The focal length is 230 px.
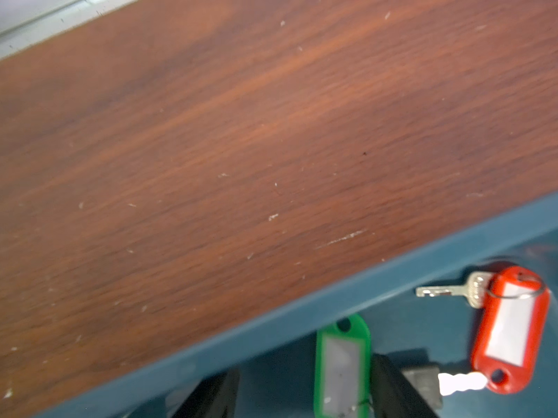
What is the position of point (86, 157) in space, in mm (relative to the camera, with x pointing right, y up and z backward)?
(-101, 25, -136)

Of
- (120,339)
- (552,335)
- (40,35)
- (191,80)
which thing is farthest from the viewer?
(40,35)

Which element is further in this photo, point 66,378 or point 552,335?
point 66,378

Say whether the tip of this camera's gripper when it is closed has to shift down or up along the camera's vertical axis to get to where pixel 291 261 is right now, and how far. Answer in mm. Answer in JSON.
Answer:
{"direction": "up", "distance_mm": 34}

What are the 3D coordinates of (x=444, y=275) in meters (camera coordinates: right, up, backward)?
(0.070, -0.026, -0.092)

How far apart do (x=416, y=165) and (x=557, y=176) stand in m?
0.060

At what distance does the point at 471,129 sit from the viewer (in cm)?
10.6

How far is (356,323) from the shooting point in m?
0.090

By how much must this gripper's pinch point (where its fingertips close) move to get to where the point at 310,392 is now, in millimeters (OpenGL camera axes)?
(5, -15, -1)

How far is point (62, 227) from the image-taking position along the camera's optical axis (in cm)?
13.0

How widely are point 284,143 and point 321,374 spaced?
0.323ft

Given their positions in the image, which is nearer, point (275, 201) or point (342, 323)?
point (342, 323)

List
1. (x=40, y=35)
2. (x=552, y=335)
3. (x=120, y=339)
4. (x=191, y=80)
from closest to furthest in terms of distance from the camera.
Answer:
1. (x=552, y=335)
2. (x=120, y=339)
3. (x=191, y=80)
4. (x=40, y=35)

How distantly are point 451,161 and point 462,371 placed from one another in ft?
0.274

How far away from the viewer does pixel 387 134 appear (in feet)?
0.368

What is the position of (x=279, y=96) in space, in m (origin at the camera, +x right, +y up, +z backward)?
(0.001, 0.054, -0.126)

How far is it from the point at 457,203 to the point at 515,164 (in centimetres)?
3.2

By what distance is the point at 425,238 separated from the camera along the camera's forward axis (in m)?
0.098

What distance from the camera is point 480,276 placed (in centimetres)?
8.7

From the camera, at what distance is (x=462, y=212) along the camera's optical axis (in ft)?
0.322

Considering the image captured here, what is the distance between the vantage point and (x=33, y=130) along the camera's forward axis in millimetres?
145

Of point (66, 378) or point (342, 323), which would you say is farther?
point (66, 378)

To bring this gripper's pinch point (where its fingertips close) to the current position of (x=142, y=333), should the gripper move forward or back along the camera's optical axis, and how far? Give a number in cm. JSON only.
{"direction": "forward", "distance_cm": 2.1}

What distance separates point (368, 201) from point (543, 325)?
83 millimetres

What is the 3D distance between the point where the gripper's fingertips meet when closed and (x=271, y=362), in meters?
0.013

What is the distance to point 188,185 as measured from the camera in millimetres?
124

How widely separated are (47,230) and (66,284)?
0.029 metres
